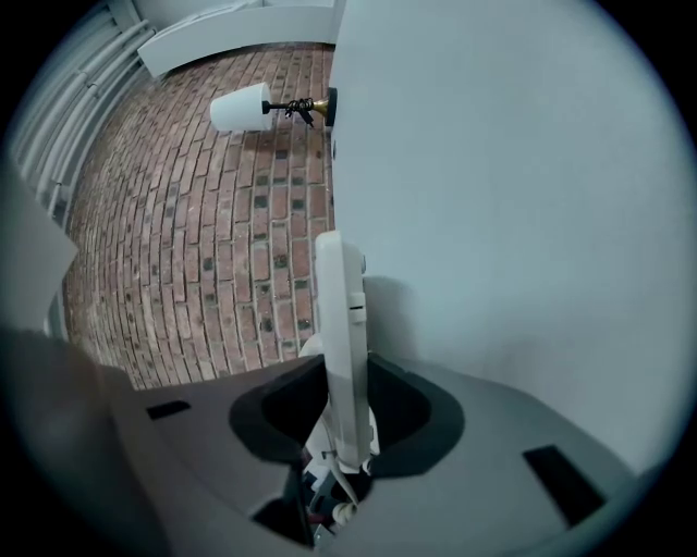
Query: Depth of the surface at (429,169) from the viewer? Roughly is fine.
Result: 0.09m
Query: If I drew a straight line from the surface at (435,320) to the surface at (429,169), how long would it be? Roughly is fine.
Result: 0.11m
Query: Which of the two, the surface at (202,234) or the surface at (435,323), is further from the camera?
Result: The surface at (202,234)
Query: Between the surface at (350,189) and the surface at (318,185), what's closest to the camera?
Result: The surface at (350,189)
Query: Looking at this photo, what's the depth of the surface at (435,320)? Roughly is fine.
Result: 0.11m
